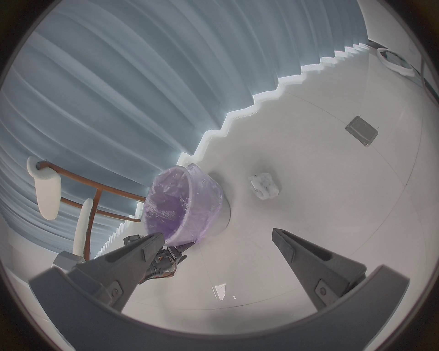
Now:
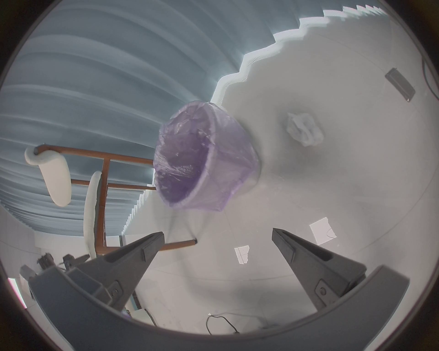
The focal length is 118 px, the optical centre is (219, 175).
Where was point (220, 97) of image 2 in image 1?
[203, 148]
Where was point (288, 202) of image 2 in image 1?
[250, 243]
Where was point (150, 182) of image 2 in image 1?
[132, 214]
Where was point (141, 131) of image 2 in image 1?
[133, 168]
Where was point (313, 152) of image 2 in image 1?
[271, 203]
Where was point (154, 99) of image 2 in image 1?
[148, 143]
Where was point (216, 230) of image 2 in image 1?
[192, 265]
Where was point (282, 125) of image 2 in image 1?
[249, 180]
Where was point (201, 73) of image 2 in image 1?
[190, 126]
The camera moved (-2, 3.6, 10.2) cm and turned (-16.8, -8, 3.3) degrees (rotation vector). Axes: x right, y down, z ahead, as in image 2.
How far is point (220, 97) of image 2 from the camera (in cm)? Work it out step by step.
Match in image 1: (203, 148)
Lens distortion: too large to triangulate
Depth ≈ 53.3 cm
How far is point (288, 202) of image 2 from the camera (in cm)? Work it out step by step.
Match in image 1: (250, 243)
Lens distortion: too large to triangulate
Depth ≈ 29.7 cm
